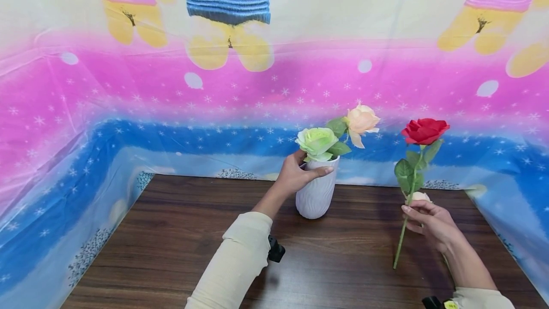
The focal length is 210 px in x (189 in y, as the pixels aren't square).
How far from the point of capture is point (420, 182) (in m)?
0.459

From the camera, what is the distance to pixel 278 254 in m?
0.390

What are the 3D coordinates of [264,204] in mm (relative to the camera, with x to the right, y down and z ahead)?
(-25, 97, 389)

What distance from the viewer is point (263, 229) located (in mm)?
357

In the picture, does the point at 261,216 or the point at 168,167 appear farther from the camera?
the point at 168,167

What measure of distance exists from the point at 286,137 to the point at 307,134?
0.168 m

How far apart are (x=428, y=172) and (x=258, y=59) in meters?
0.599

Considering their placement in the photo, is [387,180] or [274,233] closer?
[274,233]

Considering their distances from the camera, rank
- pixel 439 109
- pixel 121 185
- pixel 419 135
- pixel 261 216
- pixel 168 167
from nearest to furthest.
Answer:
pixel 261 216, pixel 419 135, pixel 439 109, pixel 121 185, pixel 168 167

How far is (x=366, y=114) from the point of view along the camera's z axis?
40.3 centimetres

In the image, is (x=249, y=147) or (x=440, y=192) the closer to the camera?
(x=249, y=147)

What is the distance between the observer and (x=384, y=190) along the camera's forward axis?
68.8 cm

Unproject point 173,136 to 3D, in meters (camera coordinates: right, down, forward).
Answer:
(-0.282, -0.059, 0.578)

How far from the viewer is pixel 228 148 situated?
0.612 m

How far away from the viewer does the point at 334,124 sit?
42.8 centimetres

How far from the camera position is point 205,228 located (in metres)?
0.563

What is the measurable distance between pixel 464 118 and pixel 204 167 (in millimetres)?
709

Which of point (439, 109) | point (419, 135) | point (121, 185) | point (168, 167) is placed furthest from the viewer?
point (168, 167)

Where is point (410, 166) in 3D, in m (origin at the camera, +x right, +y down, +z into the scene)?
(0.293, 0.027, 0.474)

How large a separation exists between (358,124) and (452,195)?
51.9 centimetres

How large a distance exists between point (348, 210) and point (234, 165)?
37.0 cm

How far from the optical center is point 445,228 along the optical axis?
413 millimetres

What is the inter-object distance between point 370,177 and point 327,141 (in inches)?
13.48
